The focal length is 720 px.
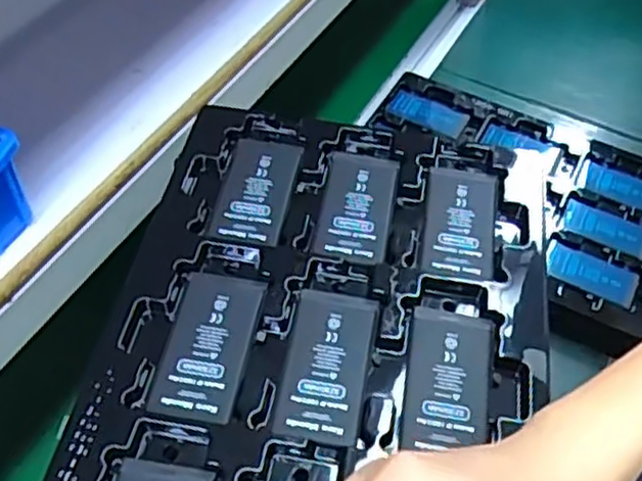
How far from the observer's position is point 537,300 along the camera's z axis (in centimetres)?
39.2

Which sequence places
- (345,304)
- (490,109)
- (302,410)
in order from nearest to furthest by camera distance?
(302,410) < (345,304) < (490,109)

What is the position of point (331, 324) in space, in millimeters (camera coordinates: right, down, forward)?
(6, 45, 387)

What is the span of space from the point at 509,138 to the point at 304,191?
1.280 ft

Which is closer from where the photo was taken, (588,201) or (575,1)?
(588,201)

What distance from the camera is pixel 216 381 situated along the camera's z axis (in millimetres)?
364

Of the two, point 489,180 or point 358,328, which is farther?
point 489,180

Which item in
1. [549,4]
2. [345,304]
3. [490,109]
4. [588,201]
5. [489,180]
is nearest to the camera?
[345,304]

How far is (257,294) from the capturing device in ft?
1.286

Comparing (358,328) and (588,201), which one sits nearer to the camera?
(358,328)

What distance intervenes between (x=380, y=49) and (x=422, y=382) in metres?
0.737

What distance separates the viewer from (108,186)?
1.476 ft

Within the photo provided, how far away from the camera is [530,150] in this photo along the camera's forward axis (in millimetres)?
735

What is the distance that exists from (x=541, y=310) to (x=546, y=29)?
2.107 feet

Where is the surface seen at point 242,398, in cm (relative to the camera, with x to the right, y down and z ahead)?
(-3.8, 7.8, 35.6)

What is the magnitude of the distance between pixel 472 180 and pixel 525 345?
0.120 metres

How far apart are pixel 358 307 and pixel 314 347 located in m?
0.034

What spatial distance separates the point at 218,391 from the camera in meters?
0.360

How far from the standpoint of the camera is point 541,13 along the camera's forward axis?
95.3 cm

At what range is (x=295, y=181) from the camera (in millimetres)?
447

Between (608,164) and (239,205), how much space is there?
1.524 ft

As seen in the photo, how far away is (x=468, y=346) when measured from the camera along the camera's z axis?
14.94 inches

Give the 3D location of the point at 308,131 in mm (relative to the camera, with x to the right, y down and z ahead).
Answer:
(-8, -70, 465)
